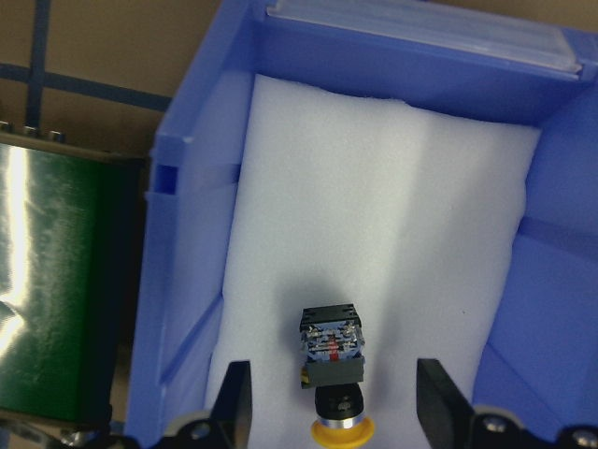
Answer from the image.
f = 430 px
<question>Turned upside down by a half turn, would the image show the blue bin located at (x=534, y=79) in its left half?</question>
<answer>yes</answer>
<question>After exchanging the two side halves of this picture, would the right half contain the part of the blue bin located at (x=534, y=79)?</question>
<answer>no</answer>
